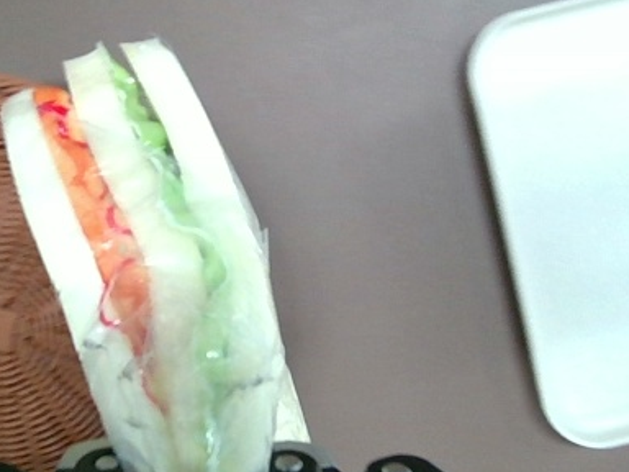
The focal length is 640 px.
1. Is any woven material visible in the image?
Yes, a brown woven wicker surface is visible at the left side.
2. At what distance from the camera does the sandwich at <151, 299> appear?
around 12.8cm
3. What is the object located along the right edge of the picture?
It is a white tray with rounded corners.
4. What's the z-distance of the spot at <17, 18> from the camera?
around 36.2cm
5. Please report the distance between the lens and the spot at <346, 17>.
around 37.8cm
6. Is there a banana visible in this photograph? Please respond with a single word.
No
